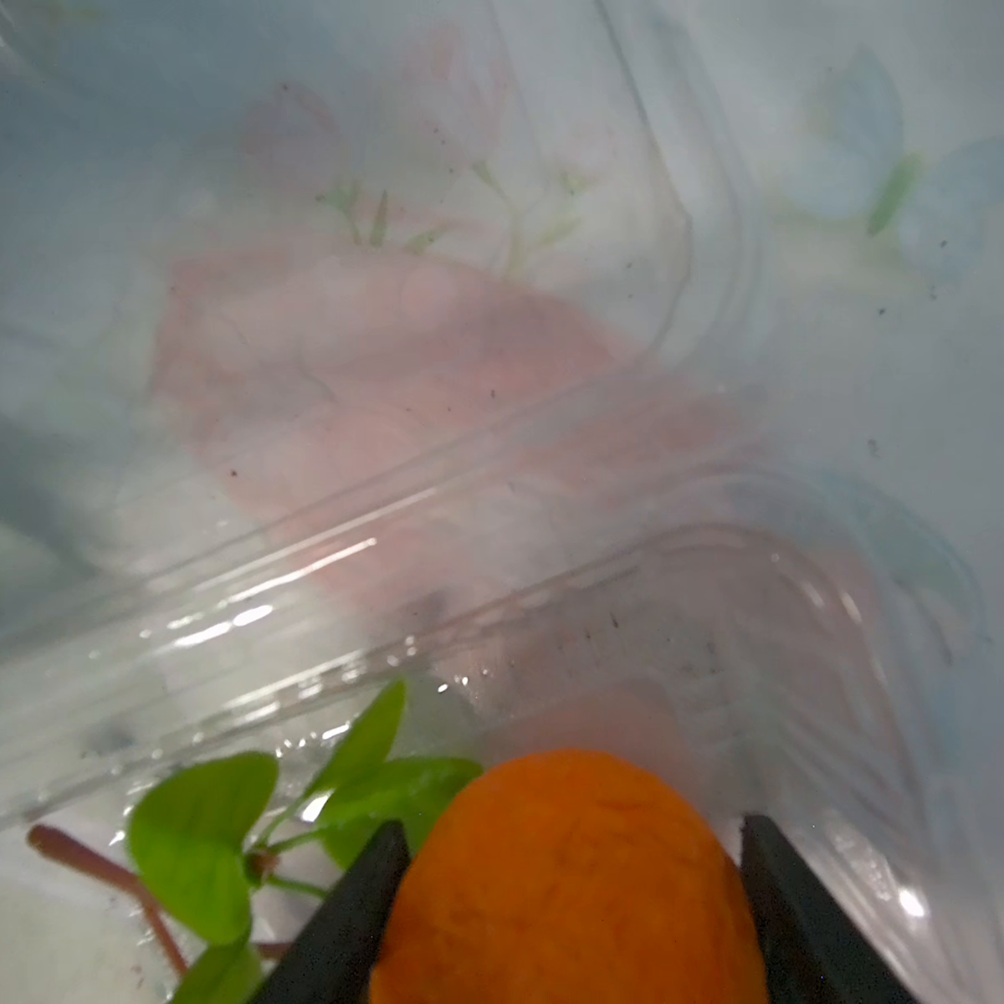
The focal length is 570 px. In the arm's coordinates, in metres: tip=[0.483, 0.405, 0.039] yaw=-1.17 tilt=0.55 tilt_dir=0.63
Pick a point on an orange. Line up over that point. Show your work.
Orange: pixel (573, 890)
Going straight down, the gripper lands at: (563, 841)
Error right in the image ≈ 0.004 m
Error up in the image ≈ 0.005 m (measured in the arm's xy plane; from this camera angle, the point appears below the landing spot)
Image right, in the arm's axes = (cos(yaw), sin(yaw)) = (cos(-1.17), sin(-1.17)) = (0.390, -0.921)
Image up, in the arm's axes = (-sin(yaw), cos(yaw)) = (0.921, 0.390)
Move = error right × image right + error up × image up = 0.004 × (0.390, -0.921) + 0.005 × (0.921, 0.390) = (0.006, -0.002) m
Target = tip + move = (0.483, 0.405) + (0.006, -0.002) = (0.489, 0.403) m
Distance to move = √(0.006² + (-0.002)²) = 0.006 m
Already lined up (within 0.02 m)? 0.006 < 0.02, so yes
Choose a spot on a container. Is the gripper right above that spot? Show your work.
Container: pixel (261, 350)
Going straight down, the gripper lands at: (563, 841)
Error right in the image ≈ -0.071 m
Error up in the image ≈ 0.088 m
Image right, in the arm's axes = (cos(yaw), sin(yaw)) = (cos(-1.17), sin(-1.17)) = (0.390, -0.921)
Image up, in the arm's axes = (-sin(yaw), cos(yaw)) = (0.921, 0.390)
Move = error right × image right + error up × image up = -0.071 × (0.390, -0.921) + 0.088 × (0.921, 0.390) = (0.053, 0.100) m
Target = tip + move = (0.483, 0.405) + (0.053, 0.100) = (0.536, 0.505) m
Distance to move = √(0.053² + 0.100²) = 0.113 m
Lined up (within 0.02 m)? 0.113 ≥ 0.02, so no
